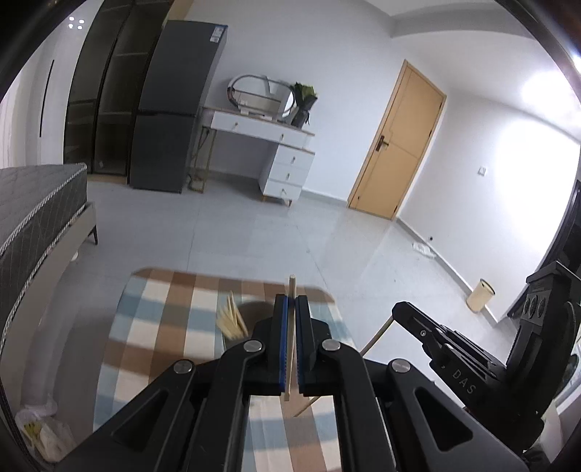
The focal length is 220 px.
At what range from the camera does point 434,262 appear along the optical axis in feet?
7.666

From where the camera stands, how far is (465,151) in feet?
6.483

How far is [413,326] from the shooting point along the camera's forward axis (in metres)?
0.156

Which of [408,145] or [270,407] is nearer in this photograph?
[270,407]

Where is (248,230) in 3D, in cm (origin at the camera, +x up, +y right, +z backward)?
(11.6, -28.5, -152.4)

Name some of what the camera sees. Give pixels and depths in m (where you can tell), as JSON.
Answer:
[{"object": "dark fridge", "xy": [174, 108], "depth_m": 1.210}, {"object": "grey bed", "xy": [32, 214]}, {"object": "utensil holder", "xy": [251, 309], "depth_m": 0.325}, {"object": "small bin", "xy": [479, 299], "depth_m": 1.591}, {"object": "white desk", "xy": [289, 158], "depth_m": 1.771}, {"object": "plaid table", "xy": [163, 326], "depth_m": 0.398}]

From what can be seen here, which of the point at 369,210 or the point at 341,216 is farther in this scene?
the point at 369,210

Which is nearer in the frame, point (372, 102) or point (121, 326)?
point (121, 326)

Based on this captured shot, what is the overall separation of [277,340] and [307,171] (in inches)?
76.40

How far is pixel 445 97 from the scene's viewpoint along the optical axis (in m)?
2.029

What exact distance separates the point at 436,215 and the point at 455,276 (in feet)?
2.787

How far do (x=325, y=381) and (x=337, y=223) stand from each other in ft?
7.239

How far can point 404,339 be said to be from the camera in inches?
43.43

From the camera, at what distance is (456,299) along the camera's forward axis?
5.736 feet

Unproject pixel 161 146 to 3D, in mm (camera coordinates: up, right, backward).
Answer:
(756, -957, -1345)

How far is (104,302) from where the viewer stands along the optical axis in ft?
2.203

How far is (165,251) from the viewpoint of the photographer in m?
1.071

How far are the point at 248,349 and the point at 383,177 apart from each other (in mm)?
3016
